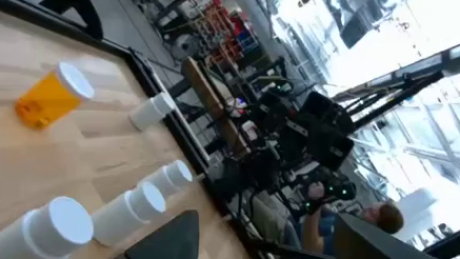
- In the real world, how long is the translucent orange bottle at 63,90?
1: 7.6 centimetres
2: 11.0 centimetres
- 1: 7.6 centimetres
